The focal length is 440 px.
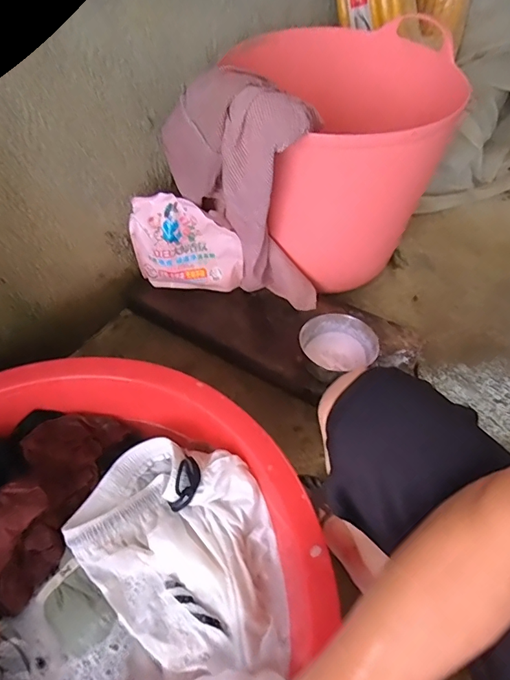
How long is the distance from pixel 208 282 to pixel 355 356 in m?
0.333

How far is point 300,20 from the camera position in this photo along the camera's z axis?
1.027 m

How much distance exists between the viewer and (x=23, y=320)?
768mm

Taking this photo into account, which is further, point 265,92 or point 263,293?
point 263,293

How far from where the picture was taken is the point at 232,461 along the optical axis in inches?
23.83

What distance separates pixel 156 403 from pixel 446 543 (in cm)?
48.6

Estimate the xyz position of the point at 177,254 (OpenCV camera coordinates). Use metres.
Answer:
(-0.153, -0.168, 0.865)

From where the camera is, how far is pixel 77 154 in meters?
0.709

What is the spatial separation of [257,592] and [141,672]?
0.529 feet

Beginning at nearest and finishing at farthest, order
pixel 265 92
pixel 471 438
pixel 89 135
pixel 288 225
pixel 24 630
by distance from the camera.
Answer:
pixel 471 438 → pixel 24 630 → pixel 265 92 → pixel 89 135 → pixel 288 225

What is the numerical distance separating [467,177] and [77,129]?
96.9cm

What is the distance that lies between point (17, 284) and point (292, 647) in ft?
2.167

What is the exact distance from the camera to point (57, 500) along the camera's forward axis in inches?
25.35

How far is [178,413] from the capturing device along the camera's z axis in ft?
2.242

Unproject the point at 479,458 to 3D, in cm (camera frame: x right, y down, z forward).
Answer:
(18.3, 9.7, 36.0)

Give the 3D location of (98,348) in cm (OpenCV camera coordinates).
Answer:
(-32.5, 1.8, 92.0)

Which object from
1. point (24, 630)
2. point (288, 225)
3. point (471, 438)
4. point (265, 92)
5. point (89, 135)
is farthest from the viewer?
point (288, 225)

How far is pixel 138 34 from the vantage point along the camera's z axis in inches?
27.91

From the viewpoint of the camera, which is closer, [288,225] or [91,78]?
[91,78]

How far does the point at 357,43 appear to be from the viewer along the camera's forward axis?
93.6 cm

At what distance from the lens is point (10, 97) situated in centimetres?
59.2

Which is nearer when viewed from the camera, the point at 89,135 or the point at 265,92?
the point at 265,92

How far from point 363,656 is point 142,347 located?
0.738 metres
